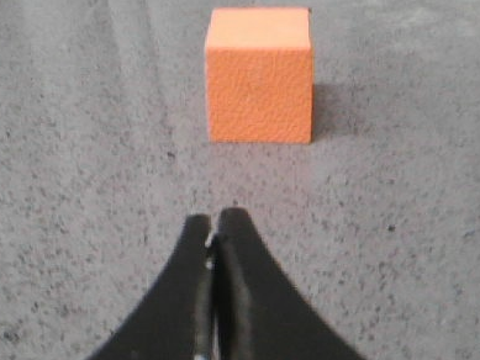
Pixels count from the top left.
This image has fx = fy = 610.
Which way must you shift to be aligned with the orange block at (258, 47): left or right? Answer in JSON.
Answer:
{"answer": "right"}
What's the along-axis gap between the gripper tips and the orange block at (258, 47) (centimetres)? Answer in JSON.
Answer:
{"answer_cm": 21.5}
